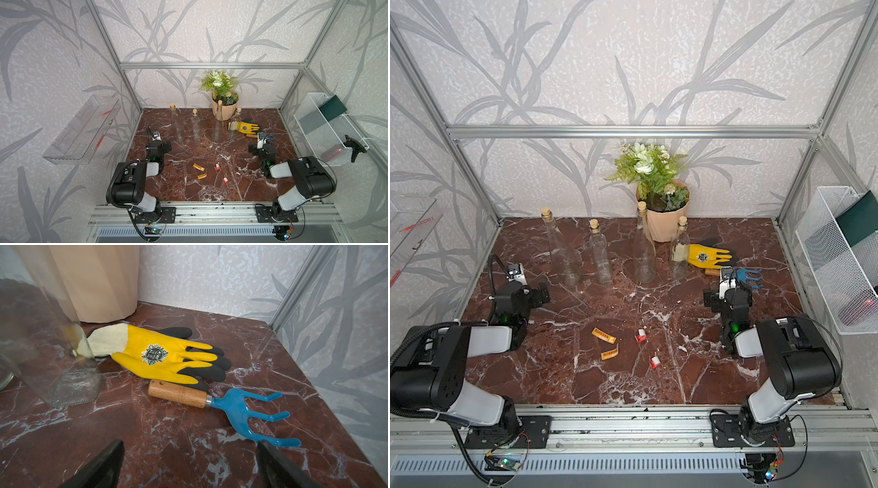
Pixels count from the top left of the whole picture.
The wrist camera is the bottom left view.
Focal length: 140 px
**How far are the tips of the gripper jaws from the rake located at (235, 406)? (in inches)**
4.7 in

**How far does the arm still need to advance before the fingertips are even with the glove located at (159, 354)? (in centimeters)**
15.3 cm

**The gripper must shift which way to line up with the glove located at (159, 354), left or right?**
Left

